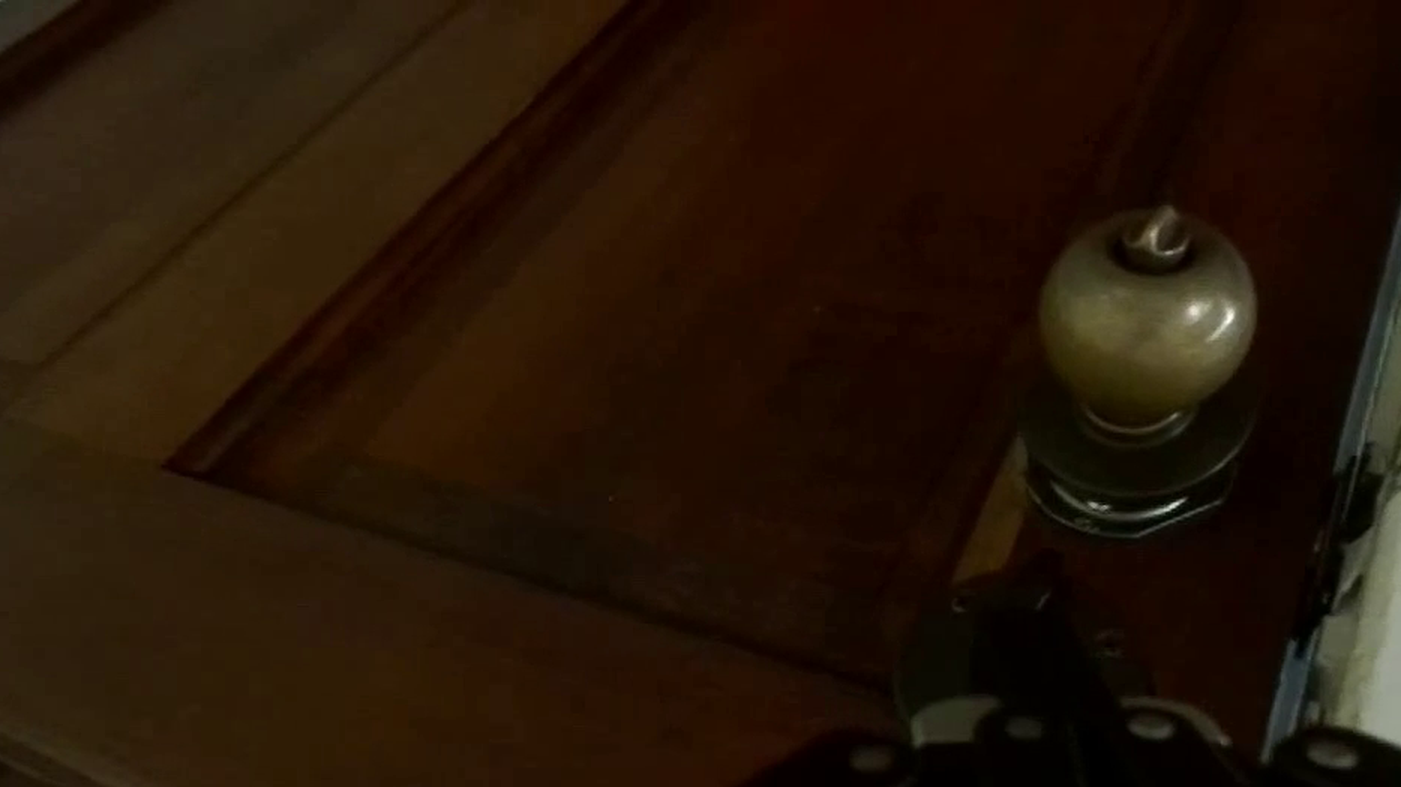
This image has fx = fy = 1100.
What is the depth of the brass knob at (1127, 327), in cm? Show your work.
Actual span ≈ 5.1 cm
Edge pixels: (1057, 377), (1236, 251)
Apparent span = √((1236 − 1057)² + (377 − 251)²) = 219 px
Depth = focal length × actual span ÷ apparent span = 1100 × 5.1 ÷ 219 = 25.6 cm
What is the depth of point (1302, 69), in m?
0.45
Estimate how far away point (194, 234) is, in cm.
50.9
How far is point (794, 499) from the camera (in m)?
0.36
